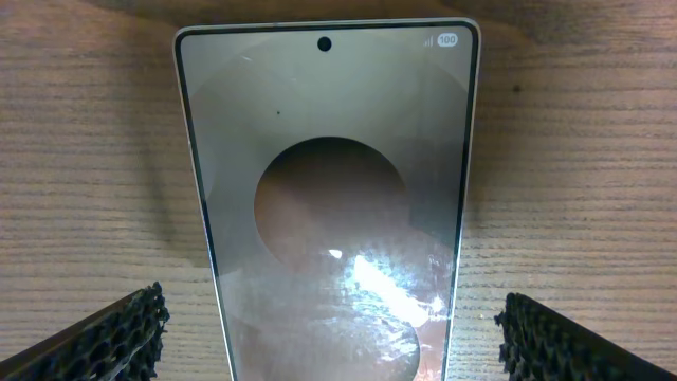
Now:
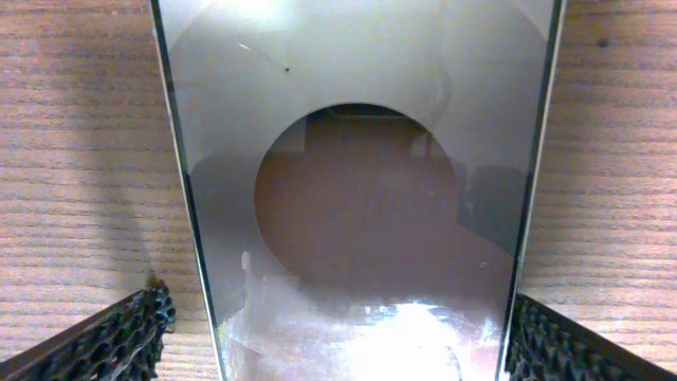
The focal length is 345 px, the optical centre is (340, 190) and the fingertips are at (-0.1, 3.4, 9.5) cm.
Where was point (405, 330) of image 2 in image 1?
[372, 309]
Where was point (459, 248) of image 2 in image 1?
[412, 244]
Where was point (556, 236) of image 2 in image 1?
[491, 234]
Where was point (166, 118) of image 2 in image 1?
[188, 144]
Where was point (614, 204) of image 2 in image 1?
[534, 209]
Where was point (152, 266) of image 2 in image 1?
[171, 261]
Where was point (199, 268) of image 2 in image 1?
[210, 262]
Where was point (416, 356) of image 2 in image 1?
[383, 329]
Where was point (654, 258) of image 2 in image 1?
[568, 250]
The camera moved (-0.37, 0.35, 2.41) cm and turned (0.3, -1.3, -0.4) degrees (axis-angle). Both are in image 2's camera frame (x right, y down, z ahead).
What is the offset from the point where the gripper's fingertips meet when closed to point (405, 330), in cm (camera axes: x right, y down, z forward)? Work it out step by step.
Match in image 1: (372, 309)
Lens distortion: small
Without the rotation = (372, 309) rotated by (-0.3, 1.3, 0.4) degrees = (379, 312)
Parallax in x = 379 - 405 = -26 px
Pixels from centre = 379 - 340 = 39 px
Depth = (focal length * move right - pixels from centre * move ahead) / parallax = (345 * (-0.37) - 39 * 2.41) / (-26) = (-127.65 - 93.99) / (-26) = -221.64 / (-26) = 8.5 cm
Right of the camera = (x - centre x) * depth / focal length = (405 - 340) * 8.5 / 345 = 1.6 cm
Down from the camera = (y - centre y) * depth / focal length = (330 - 190) * 8.5 / 345 = 3.4 cm
Offset = (right, down, depth) - fingertips = (1.6, 3.4, 8.5) - (-0.1, 3.4, 9.5) = (1.7, 0.0, -1.0) cm
Between the fingers? yes
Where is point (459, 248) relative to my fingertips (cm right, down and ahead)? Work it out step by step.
Match in image 1: (412, 244)
Lens distortion: small
Without the rotation = (412, 244) rotated by (-0.3, 1.3, 0.4) degrees = (420, 247)
Parallax in x = 420 - 459 = -39 px
Pixels from centre = 420 - 340 = 80 px
Depth = (focal length * move right - pixels from centre * move ahead) / parallax = (345 * (-0.37) - 80 * 2.41) / (-39) = (-127.65 - 192.8) / (-39) = -320.45 / (-39) = 8.2 cm
Right of the camera = (x - centre x) * depth / focal length = (459 - 340) * 8.2 / 345 = 2.8 cm
Down from the camera = (y - centre y) * depth / focal length = (248 - 190) * 8.2 / 345 = 1.4 cm
Offset = (right, down, depth) - fingertips = (2.8, 1.4, 8.2) - (-0.1, 3.4, 9.5) = (2.9, -2.0, -1.3) cm
Between the fingers? no
